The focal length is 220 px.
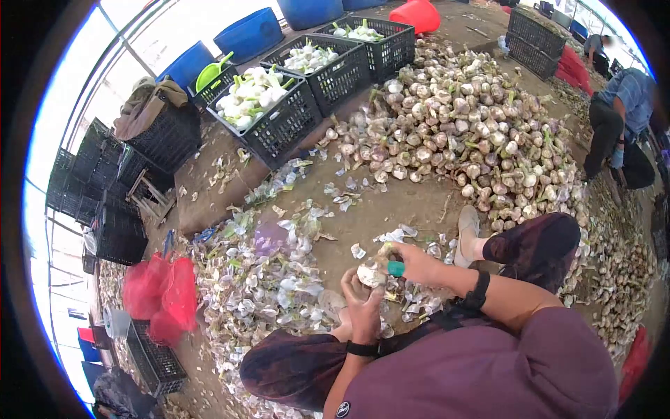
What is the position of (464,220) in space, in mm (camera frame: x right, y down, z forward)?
(395, 23, 698)

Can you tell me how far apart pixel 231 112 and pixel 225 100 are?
0.417ft

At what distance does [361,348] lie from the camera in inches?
12.87

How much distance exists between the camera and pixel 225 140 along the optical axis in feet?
3.06

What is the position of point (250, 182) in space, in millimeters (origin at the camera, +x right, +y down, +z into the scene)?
(-453, -137, 855)

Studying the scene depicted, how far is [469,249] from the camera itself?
629mm

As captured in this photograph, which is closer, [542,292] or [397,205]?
[542,292]

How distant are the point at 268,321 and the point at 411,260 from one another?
55.8cm

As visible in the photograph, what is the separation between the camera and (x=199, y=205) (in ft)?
2.64

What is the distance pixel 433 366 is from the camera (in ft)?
0.65

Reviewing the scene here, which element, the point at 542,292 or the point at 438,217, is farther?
the point at 438,217

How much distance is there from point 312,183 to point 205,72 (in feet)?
3.63

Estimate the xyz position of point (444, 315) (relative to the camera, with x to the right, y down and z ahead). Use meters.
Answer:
(0.166, 0.187, 0.339)

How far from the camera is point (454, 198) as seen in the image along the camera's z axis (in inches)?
30.08

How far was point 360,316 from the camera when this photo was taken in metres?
0.34

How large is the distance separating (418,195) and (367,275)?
0.51 m

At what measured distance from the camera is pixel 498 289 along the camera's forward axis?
0.27 m

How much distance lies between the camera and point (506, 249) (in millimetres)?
458

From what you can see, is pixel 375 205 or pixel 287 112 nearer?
pixel 287 112

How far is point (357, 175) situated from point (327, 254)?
0.33 meters

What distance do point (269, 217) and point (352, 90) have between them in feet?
2.13
